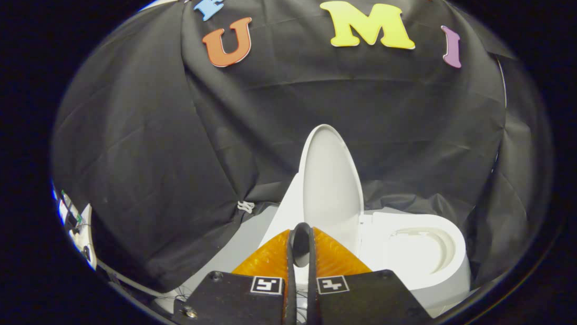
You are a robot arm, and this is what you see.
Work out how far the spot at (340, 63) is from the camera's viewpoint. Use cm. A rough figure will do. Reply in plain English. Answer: Its depth is about 62cm.
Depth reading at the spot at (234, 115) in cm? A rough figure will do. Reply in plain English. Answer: It's about 94cm away.
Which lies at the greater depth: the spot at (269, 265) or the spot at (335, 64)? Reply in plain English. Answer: The spot at (335, 64) is further away.
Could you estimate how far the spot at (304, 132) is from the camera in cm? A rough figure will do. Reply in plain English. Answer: About 94cm.
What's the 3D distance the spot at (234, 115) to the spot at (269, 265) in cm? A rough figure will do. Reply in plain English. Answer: About 99cm, straight-line.
